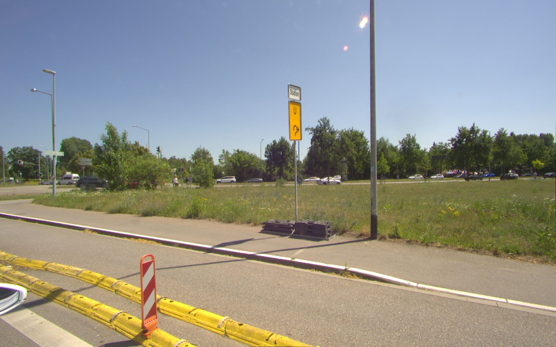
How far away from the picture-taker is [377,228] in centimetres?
642

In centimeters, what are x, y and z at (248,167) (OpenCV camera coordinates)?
(-736, -258, 6959)

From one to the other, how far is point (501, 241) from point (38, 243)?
10.3m

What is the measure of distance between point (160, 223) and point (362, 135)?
71757 mm

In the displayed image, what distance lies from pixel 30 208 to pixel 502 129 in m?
72.5

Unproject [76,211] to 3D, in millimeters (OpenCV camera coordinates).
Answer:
(-8940, 1384, 12616)

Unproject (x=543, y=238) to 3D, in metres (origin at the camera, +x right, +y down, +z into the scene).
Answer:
(5.17, 1.11, 5.54)

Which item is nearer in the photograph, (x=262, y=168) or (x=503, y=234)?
(x=503, y=234)

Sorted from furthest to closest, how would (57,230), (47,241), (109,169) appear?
1. (109,169)
2. (57,230)
3. (47,241)

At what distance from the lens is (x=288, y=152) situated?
69.9 metres

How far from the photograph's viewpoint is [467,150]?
2044 inches

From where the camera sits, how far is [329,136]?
4424 centimetres

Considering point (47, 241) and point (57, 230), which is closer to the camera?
point (47, 241)

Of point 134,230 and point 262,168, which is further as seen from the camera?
point 262,168

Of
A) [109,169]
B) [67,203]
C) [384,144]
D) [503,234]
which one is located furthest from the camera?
[384,144]

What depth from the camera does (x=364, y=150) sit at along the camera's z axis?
7258cm

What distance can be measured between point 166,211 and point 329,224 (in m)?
7.04

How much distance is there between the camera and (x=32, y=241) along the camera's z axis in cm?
713

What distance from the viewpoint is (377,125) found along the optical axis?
636cm

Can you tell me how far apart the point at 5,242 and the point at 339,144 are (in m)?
43.9

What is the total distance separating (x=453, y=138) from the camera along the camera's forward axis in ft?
182

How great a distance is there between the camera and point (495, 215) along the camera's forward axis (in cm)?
822

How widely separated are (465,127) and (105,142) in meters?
59.6
